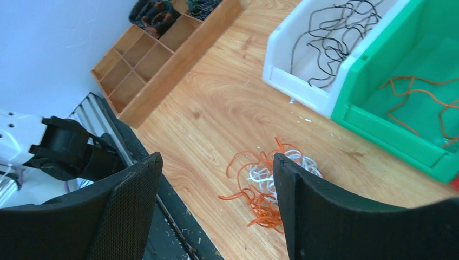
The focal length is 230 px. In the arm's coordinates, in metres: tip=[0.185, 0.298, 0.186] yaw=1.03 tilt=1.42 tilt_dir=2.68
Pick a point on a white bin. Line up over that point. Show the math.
White bin: pixel (317, 97)
Where the gripper would land: (286, 210)
Offset right in the image ≈ 0.065 m
Offset up in the image ≈ 0.119 m
Image right, in the arm's axes = (cos(yaw), sin(yaw)) = (cos(1.03), sin(1.03)) = (0.515, 0.857)
Image up, in the arm's axes = (-sin(yaw), cos(yaw)) = (-0.857, 0.515)
Move = offset right × image right + offset up × image up = 0.065 × (0.515, 0.857) + 0.119 × (-0.857, 0.515) = (-0.069, 0.117) m
Goal = tip + move = (0.185, 0.298) + (-0.069, 0.117) = (0.116, 0.415) m
Length of the move = √((-0.069)² + 0.117²) = 0.136 m
Lined up before the move (within 0.02 m)? 0.136 ≥ 0.02, so no
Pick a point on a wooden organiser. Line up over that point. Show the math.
Wooden organiser: pixel (145, 64)
Where the gripper would land: (286, 210)
Offset right in the image ≈ -0.267 m
Offset up in the image ≈ 0.328 m
Image right, in the arm's axes = (cos(yaw), sin(yaw)) = (cos(1.03), sin(1.03)) = (0.515, 0.857)
Image up, in the arm's axes = (-sin(yaw), cos(yaw)) = (-0.857, 0.515)
Move = offset right × image right + offset up × image up = -0.267 × (0.515, 0.857) + 0.328 × (-0.857, 0.515) = (-0.419, -0.060) m
Goal = tip + move = (0.185, 0.298) + (-0.419, -0.060) = (-0.234, 0.238) m
Length of the move = √((-0.419)² + (-0.060)²) = 0.423 m
Lined up before the move (within 0.02 m)? 0.423 ≥ 0.02, so no
